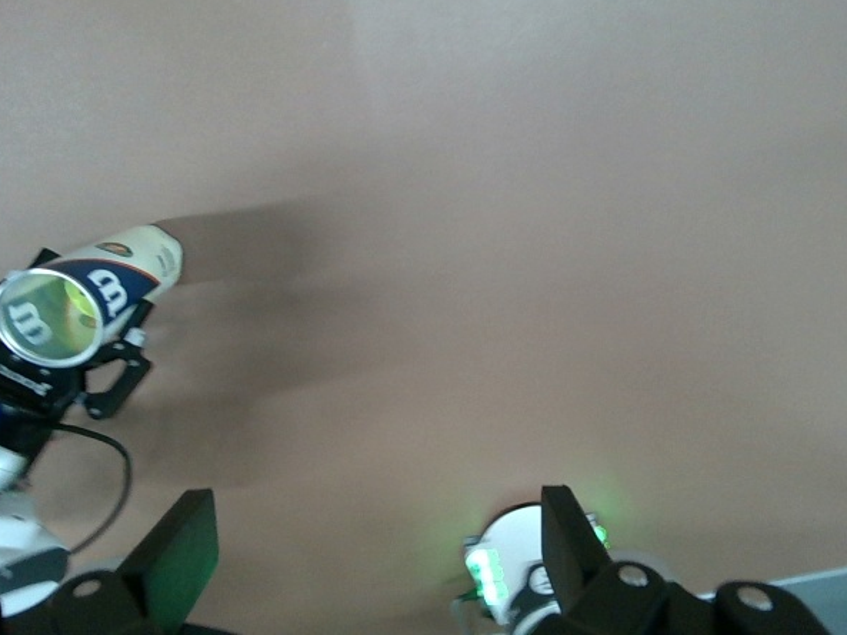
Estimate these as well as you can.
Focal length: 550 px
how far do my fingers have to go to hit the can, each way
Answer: 10.1 inches left, 0.7 inches up and 10.1 inches forward, gripper frame.
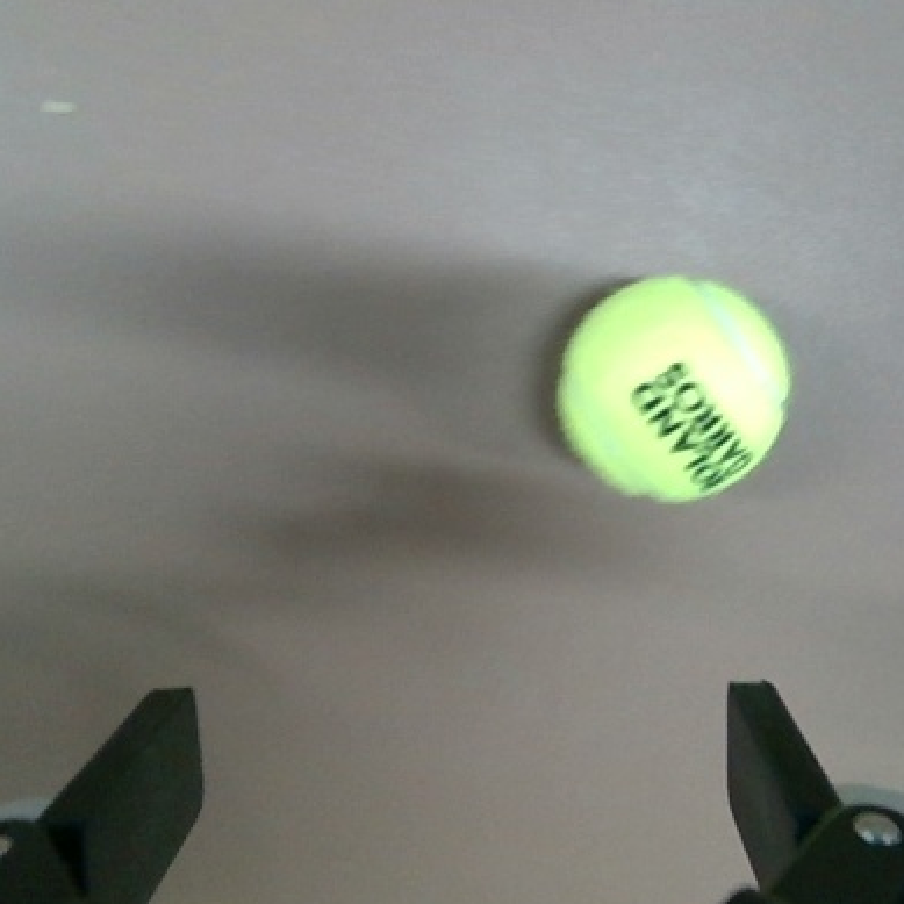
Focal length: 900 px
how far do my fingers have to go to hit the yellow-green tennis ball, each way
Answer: 2.1 inches right, 1.9 inches up and 3.7 inches forward, gripper frame.
